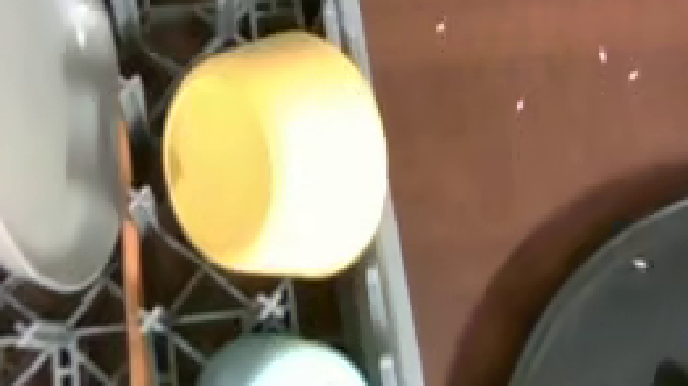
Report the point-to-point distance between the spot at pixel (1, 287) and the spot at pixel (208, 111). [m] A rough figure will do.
It's about 0.16 meters.

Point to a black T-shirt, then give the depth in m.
The camera can't see the black T-shirt from here.

